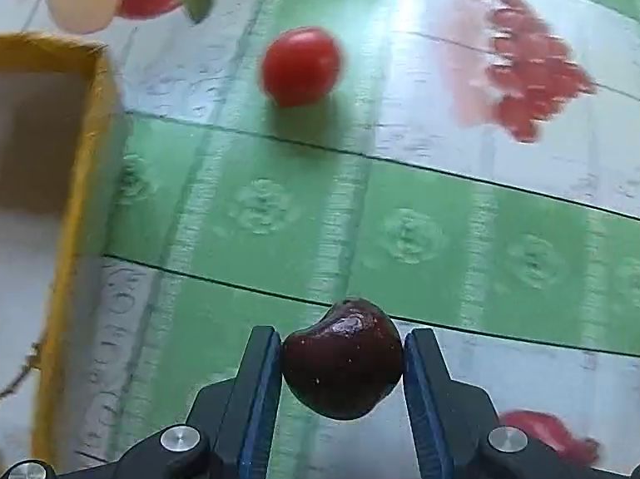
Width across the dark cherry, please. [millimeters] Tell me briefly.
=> About 28 mm across.
